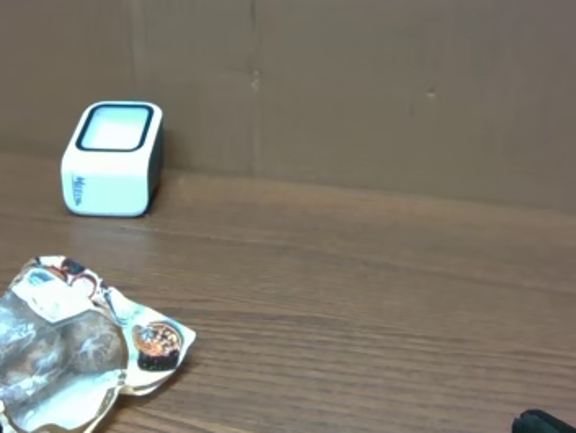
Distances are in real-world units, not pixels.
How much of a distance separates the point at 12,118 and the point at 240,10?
1.158ft

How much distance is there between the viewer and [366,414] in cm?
32.3

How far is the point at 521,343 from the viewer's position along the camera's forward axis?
0.390 meters

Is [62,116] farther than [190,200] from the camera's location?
Yes

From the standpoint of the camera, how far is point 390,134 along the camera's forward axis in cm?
59.5

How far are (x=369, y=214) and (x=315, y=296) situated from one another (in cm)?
16.7

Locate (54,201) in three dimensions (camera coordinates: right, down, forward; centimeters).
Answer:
(-25.9, -1.6, 57.2)

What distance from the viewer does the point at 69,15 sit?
24.25 inches

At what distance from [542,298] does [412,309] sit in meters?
0.113

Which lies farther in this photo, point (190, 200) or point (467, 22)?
point (190, 200)

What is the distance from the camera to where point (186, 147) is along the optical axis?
0.656 m

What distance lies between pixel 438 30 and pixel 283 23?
0.517ft

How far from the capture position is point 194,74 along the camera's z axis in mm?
613

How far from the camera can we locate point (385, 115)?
1.929 ft

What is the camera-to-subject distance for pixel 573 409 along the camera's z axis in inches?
13.21

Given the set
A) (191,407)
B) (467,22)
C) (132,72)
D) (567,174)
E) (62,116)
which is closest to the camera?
(191,407)

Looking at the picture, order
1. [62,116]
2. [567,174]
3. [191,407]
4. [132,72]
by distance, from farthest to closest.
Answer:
[62,116], [132,72], [567,174], [191,407]

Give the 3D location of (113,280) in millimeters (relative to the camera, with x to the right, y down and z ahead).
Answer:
(-149, 54, 440)

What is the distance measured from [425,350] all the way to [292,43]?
1.163 ft

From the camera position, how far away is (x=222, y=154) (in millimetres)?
650

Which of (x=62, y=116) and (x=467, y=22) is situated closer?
(x=467, y=22)

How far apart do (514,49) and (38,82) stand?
55.4 centimetres

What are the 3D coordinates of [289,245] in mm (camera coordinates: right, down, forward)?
(1, 28, 504)
